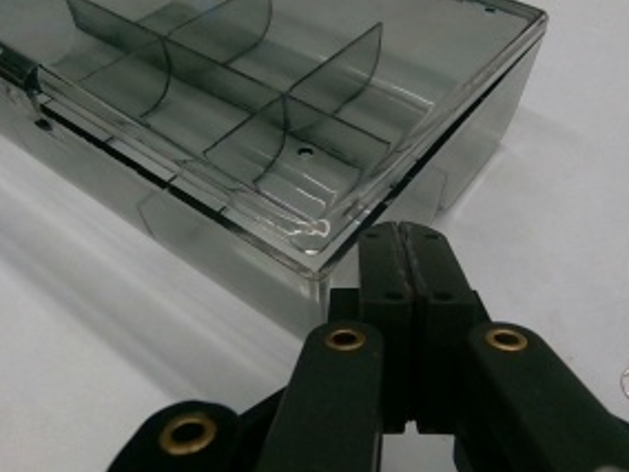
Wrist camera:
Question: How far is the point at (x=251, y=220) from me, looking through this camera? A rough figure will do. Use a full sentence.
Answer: Measured from the camera, the point at (x=251, y=220) is 10 centimetres away.

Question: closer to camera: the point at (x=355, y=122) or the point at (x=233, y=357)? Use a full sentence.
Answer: In the comparison between the point at (x=355, y=122) and the point at (x=233, y=357), the closer to the camera is the point at (x=233, y=357).

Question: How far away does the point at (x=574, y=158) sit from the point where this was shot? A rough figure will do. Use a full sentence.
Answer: From the viewpoint of this photo, the point at (x=574, y=158) is 18 centimetres away.

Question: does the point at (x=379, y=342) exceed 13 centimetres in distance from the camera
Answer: no

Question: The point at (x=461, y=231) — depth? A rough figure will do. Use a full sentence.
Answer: The depth at the point at (x=461, y=231) is 16 centimetres.

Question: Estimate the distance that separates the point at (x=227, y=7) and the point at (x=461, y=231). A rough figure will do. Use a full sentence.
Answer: The point at (x=227, y=7) and the point at (x=461, y=231) sit about 13 centimetres from each other.

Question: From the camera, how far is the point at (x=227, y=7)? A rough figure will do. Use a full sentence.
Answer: In camera coordinates, the point at (x=227, y=7) has a depth of 20 centimetres.

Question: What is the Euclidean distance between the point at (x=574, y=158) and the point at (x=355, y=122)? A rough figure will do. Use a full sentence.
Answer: The distance of the point at (x=574, y=158) from the point at (x=355, y=122) is about 9 centimetres.

